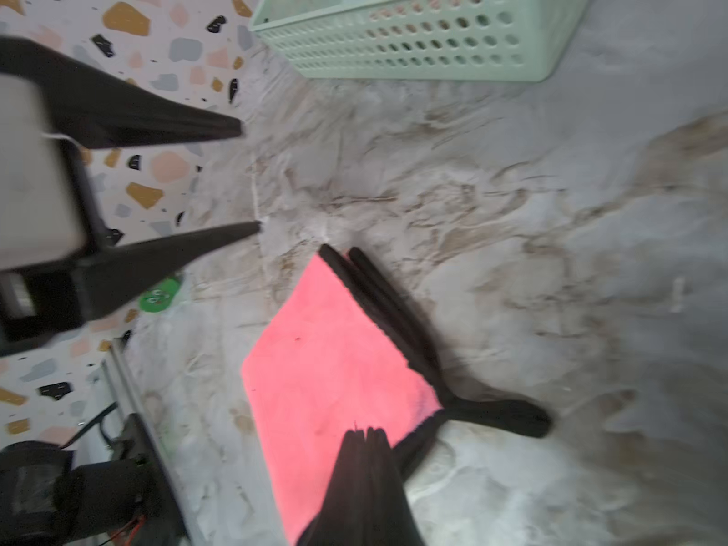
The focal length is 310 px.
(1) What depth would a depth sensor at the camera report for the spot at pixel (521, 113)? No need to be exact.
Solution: 21 cm
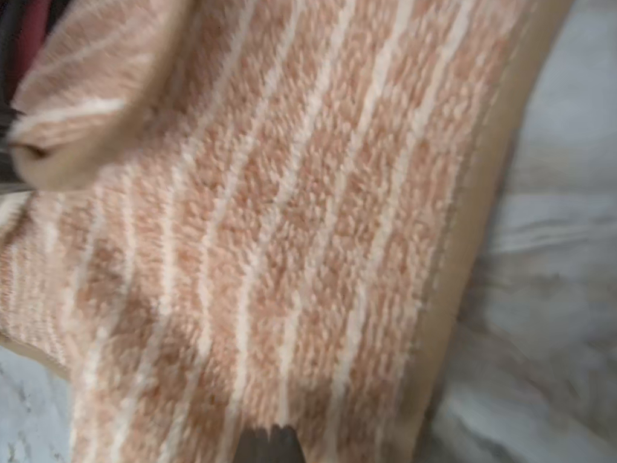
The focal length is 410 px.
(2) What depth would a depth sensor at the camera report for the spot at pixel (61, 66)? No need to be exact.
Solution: 11 cm
